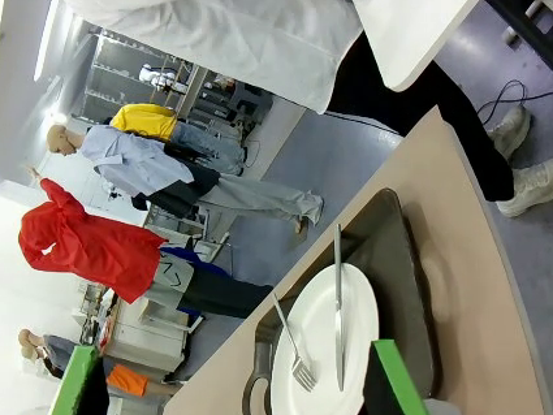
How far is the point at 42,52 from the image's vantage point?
4135 mm

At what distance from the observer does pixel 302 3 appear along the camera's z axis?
0.920 m

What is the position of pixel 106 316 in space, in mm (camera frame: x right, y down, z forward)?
(-1665, 1067, 4320)

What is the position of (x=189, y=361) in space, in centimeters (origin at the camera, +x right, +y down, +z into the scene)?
(-88.5, 157.5, 460.0)

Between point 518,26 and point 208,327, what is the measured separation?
3.845 metres

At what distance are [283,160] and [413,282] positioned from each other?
333.9 centimetres

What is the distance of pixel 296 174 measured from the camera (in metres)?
3.463

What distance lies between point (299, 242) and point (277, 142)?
1.367 m

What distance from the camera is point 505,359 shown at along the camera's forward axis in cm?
35.8

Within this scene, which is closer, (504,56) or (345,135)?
(504,56)

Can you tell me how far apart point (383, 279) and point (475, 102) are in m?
1.547

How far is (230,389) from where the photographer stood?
2.916 feet

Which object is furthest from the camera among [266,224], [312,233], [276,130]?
[276,130]

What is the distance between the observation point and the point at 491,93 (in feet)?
5.735

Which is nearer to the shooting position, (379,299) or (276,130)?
(379,299)

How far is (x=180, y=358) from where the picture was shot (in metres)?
4.476

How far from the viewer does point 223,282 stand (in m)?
2.830

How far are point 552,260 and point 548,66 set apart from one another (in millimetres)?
725

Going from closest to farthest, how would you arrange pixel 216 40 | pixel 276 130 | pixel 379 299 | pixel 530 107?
pixel 379 299 → pixel 216 40 → pixel 530 107 → pixel 276 130

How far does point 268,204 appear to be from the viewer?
2.826m

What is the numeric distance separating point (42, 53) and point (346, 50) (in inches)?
166.31

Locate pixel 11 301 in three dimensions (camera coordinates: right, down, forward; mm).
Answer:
(-2872, 1000, 4474)
